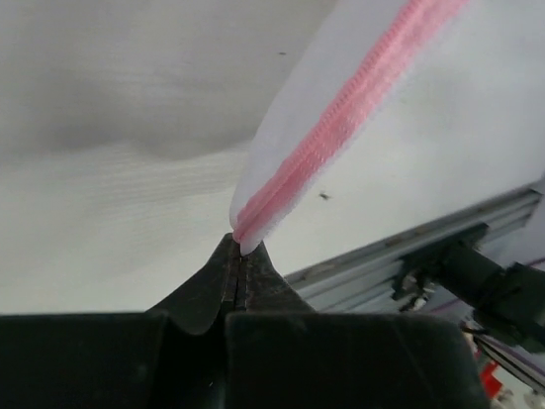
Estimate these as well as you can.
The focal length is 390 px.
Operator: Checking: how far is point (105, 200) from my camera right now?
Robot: 0.181 meters
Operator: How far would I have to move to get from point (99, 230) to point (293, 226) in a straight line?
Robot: 0.140 meters
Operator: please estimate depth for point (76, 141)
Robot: 0.158 meters
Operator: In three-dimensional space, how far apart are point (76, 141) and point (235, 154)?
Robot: 0.084 meters
